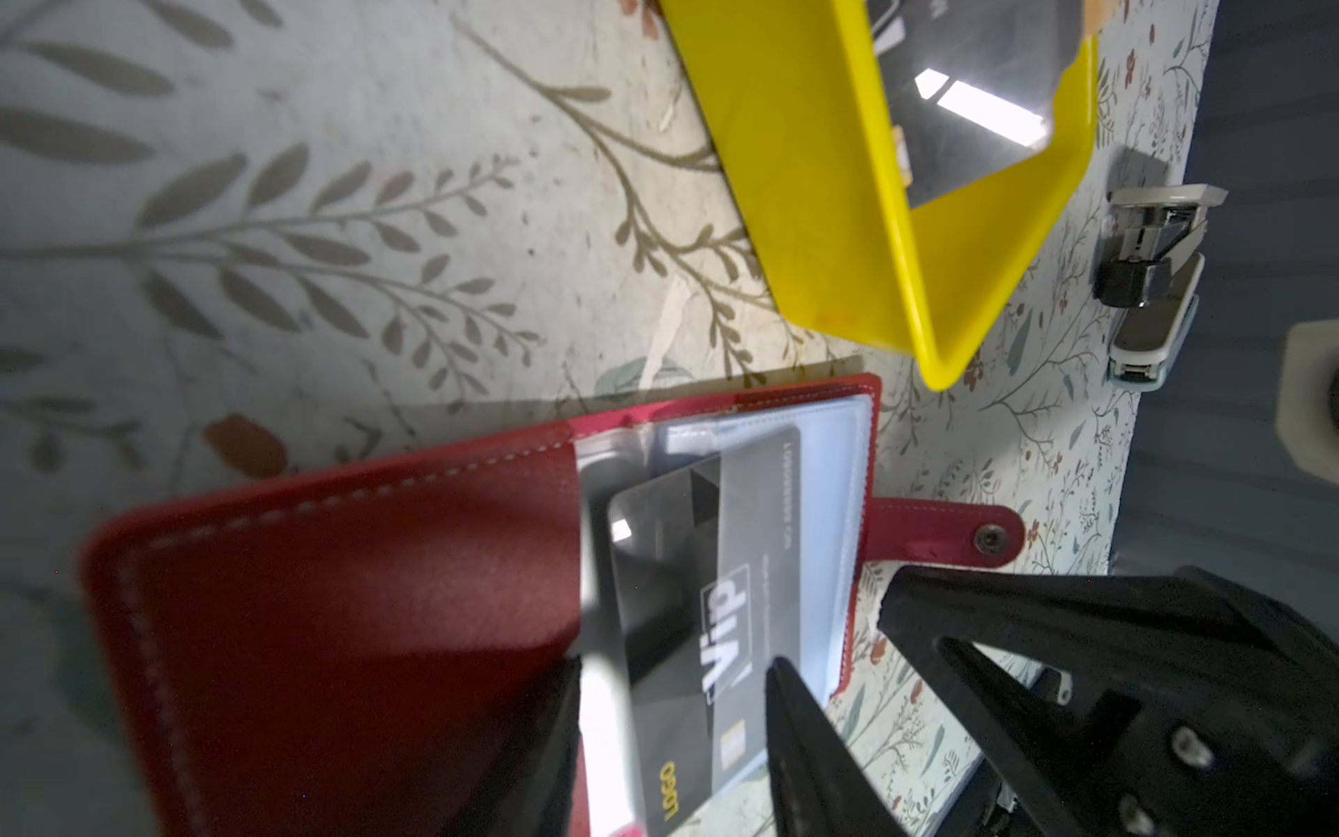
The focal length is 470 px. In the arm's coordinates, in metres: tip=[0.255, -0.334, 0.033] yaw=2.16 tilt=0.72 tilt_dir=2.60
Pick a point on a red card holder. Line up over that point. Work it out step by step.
Red card holder: pixel (337, 617)
Where the gripper would land: (663, 680)
Gap right in the picture ≈ -0.052 m
Gap up in the picture ≈ 0.031 m
Picture right, in the arm's axes = (cos(yaw), sin(yaw)) = (cos(2.16), sin(2.16)) = (-0.556, 0.831)
Picture up, in the arm's axes = (-sin(yaw), cos(yaw)) = (-0.831, -0.556)
Move = gap right * picture right + gap up * picture up = -0.052 * (-0.556, 0.831) + 0.031 * (-0.831, -0.556) = (0.003, -0.060) m
Target = tip + move = (0.255, -0.334) + (0.003, -0.060) = (0.258, -0.394) m
Distance to move = sqrt(0.003^2 + (-0.060)^2) = 0.060 m
Lined up before moving (within 0.02 m)? 0.060 >= 0.02, so no
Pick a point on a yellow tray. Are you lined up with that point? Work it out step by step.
Yellow tray: pixel (886, 274)
Where the gripper would land: (663, 680)
Gap right in the picture ≈ 0.028 m
Gap up in the picture ≈ 0.074 m
Picture right, in the arm's axes = (cos(yaw), sin(yaw)) = (cos(2.16), sin(2.16)) = (-0.556, 0.831)
Picture up, in the arm's axes = (-sin(yaw), cos(yaw)) = (-0.831, -0.556)
Move = gap right * picture right + gap up * picture up = 0.028 * (-0.556, 0.831) + 0.074 * (-0.831, -0.556) = (-0.077, -0.018) m
Target = tip + move = (0.255, -0.334) + (-0.077, -0.018) = (0.178, -0.352) m
Distance to move = sqrt((-0.077)^2 + (-0.018)^2) = 0.079 m
Lined up (within 0.02 m)? 0.079 >= 0.02, so no
